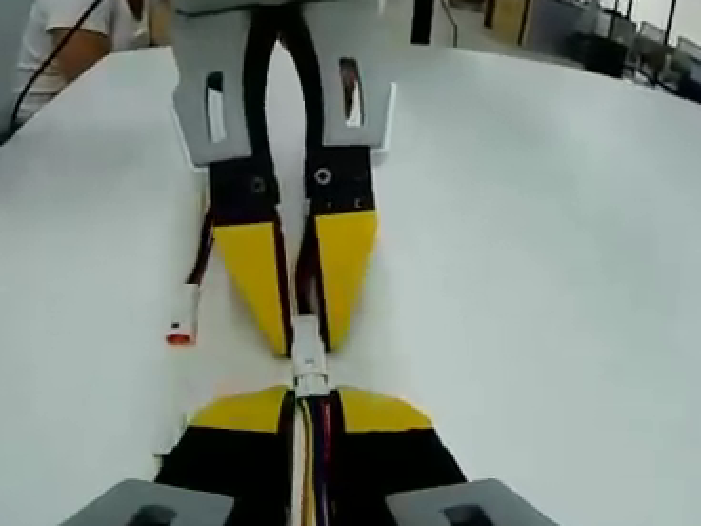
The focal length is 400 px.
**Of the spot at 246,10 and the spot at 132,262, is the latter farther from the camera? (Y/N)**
Y

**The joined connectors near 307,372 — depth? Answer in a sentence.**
Along the camera's viewing axis, the joined connectors near 307,372 are 12.9 cm out.

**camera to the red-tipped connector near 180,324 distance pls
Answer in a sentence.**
The camera is separated from the red-tipped connector near 180,324 by 14.8 cm.

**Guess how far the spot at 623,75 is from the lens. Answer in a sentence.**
Measured from the camera, the spot at 623,75 is 334.9 cm away.

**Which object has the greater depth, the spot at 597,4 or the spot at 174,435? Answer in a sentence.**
Comparing how far the spot at 597,4 and the spot at 174,435 are from the camera, the farther is the spot at 597,4.

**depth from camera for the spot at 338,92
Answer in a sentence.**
In camera coordinates, the spot at 338,92 has a depth of 13.3 cm.

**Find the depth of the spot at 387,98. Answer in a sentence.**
Along the camera's viewing axis, the spot at 387,98 is 13.7 cm out.

